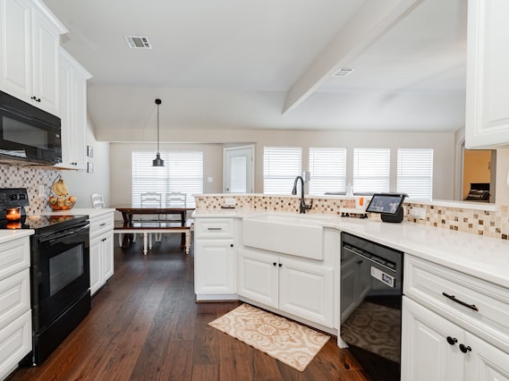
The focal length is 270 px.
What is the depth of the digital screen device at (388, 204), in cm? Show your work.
Opposite edges: (366, 211), (406, 195)
Physical size ≈ 32.4 cm
Size in the image = sqrt((406 - 366)^2 + (211 - 195)^2) = 43 px
Distance = focal length * physical size / size in the image = 270 * 32.4 / 43 = 203.4 cm
